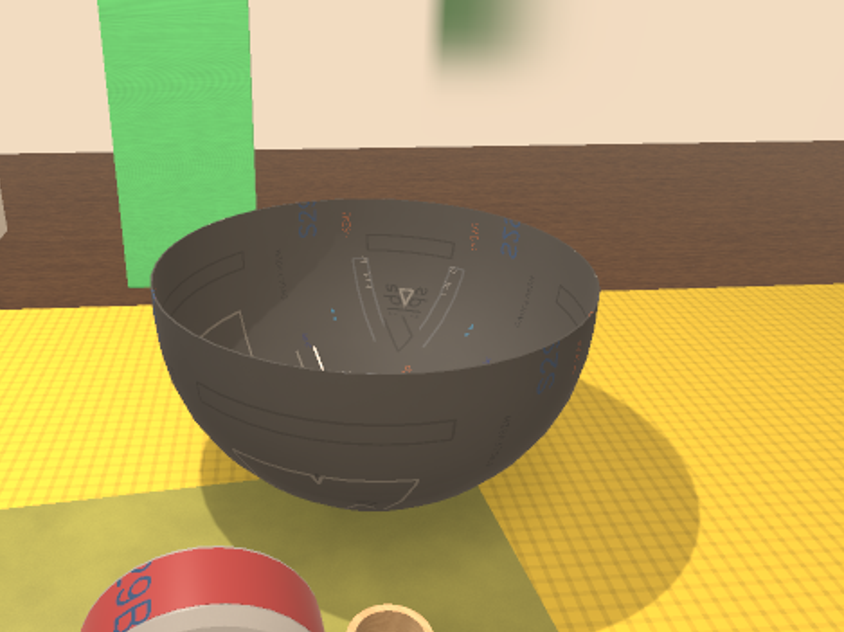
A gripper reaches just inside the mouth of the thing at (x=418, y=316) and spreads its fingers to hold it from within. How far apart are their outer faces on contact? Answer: approx. 0.230 meters
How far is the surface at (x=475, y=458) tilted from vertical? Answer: approx. 20°
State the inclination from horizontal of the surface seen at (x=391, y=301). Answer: approx. 61°
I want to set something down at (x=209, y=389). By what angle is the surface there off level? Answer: approx. 84°
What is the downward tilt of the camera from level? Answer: approx. 26°
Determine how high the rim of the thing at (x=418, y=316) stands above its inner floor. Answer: approx. 0.105 meters
